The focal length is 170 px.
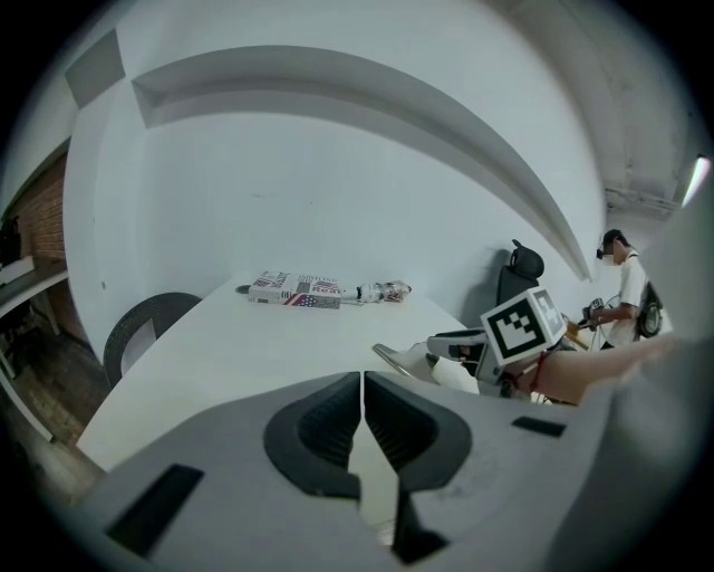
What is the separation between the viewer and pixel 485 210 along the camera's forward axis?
0.651 metres

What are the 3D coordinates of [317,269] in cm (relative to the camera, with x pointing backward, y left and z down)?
(-58.6, 14.5, -5.9)

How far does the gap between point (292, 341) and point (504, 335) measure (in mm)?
337

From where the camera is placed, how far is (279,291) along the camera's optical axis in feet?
1.412

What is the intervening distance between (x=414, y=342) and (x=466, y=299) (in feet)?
2.059

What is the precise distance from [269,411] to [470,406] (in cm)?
8.7

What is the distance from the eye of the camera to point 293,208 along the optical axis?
49.5 centimetres

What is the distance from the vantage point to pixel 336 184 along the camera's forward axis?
1.629 ft

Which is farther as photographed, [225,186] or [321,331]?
[225,186]

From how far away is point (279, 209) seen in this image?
48.5 cm

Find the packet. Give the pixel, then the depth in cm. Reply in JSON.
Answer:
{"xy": [393, 360], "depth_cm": 31.0}

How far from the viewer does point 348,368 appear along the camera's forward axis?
0.906 ft

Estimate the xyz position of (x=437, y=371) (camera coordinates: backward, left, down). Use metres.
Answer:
(-0.293, -0.157, 0.168)

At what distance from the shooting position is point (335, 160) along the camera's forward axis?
466 mm

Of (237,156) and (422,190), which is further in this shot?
(422,190)

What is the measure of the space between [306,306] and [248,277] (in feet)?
0.893

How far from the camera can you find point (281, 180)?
45.3 centimetres

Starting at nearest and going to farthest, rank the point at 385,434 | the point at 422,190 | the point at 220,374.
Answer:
the point at 385,434 < the point at 220,374 < the point at 422,190
